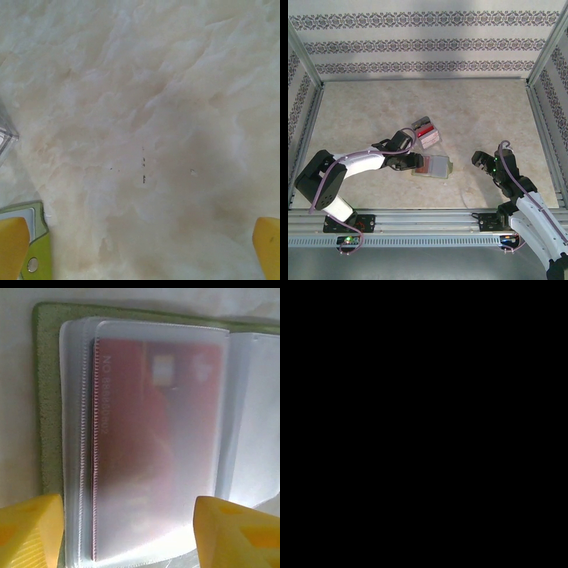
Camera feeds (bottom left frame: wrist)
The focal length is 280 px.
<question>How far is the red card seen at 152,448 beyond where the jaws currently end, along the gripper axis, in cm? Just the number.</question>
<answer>2.2</answer>
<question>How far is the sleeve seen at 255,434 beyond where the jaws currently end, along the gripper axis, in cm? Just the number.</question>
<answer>5.8</answer>
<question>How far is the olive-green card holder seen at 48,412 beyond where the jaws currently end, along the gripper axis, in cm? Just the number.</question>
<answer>1.4</answer>
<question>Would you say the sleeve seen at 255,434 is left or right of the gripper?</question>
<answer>right</answer>
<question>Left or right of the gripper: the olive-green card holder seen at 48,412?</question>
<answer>left</answer>
